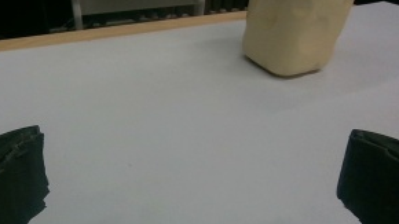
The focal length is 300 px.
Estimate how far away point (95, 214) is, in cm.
18.6
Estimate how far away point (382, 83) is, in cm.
33.0
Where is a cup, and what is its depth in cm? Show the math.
Location: (301, 20)
Edges: (247, 7), (344, 24)
Span in pixels = √((344 - 247)² + (24 - 7)²) = 98 px
Real span ≈ 10.0 cm
Depth = focal length × real span / span in pixels = 300 × 10.0 / 98 = 30.6 cm
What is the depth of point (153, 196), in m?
0.20
